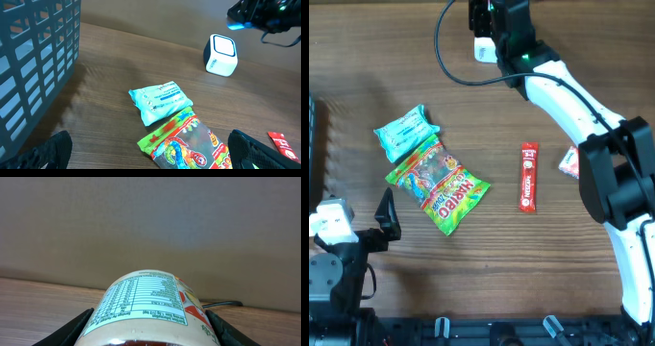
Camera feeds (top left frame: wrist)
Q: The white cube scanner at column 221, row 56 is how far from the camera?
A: roughly 46.5 centimeters
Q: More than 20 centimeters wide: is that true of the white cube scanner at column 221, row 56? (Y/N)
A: N
